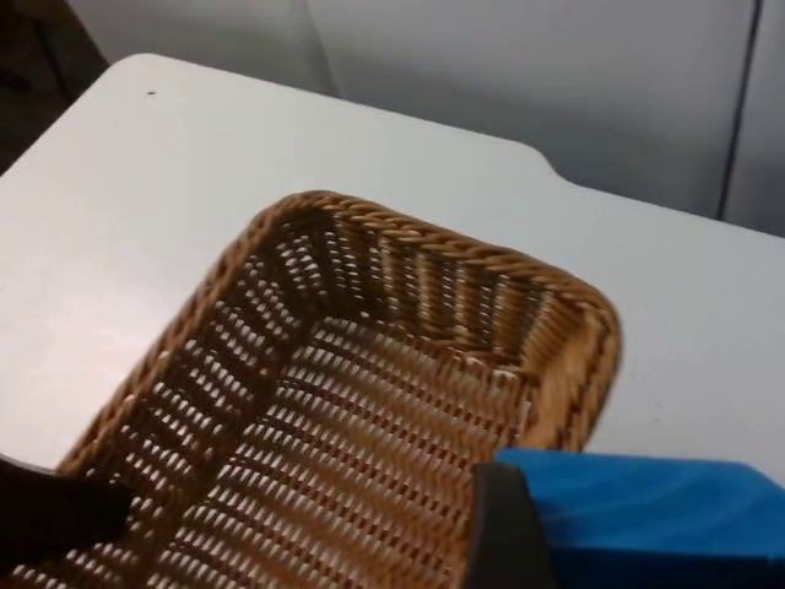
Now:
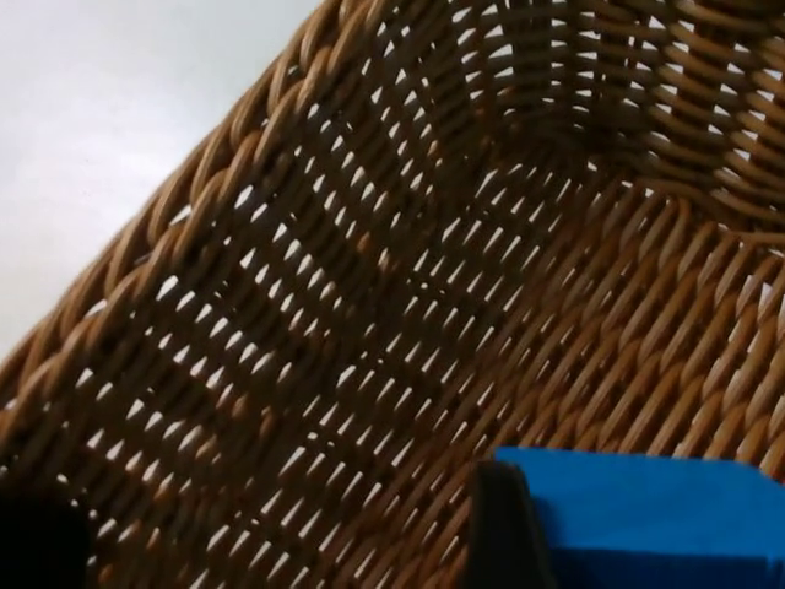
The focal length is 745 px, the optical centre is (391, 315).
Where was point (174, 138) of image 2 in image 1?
[152, 319]
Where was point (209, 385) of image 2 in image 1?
[179, 433]
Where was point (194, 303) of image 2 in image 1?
[170, 394]
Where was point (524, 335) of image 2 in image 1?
[341, 402]
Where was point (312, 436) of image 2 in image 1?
[232, 459]
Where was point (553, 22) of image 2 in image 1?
[331, 251]
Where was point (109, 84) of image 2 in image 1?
[106, 290]
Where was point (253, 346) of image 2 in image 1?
[200, 414]
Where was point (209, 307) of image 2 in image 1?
[177, 395]
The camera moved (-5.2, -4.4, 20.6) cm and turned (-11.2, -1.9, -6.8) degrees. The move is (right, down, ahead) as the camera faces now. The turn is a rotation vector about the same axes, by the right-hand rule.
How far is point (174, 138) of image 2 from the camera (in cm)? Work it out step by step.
Same point in image 1: (152, 319)
Lens distortion: small
Corrected for the turn = (152, 319) rotated by (11.2, 1.9, 6.8) degrees = (184, 145)
Disparity in x = 184 - 174 = 10 px
Pixels from centre = 184 - 391 = -207 px
Depth = (focal length * move right - pixels from centre * move ahead) / disparity = (745 * (-5.2) - (-207) * 20.6) / 10 = (-3874 - (-4264.2)) / 10 = 390.2 / 10 = 39.0 cm
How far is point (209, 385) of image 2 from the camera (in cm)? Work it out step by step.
Same point in image 1: (179, 433)
Lens distortion: small
Corrected for the turn = (179, 433) rotated by (11.2, 1.9, 6.8) degrees = (203, 262)
Disparity in y = 262 - 385 = -123 px
Pixels from centre = 262 - 315 = -53 px
Depth = (focal length * move down - pixels from centre * move ahead) / disparity = (745 * (-4.4) - (-53) * 20.6) / (-123) = (-3278 - (-1091.8)) / (-123) = -2186.2 / (-123) = 17.8 cm
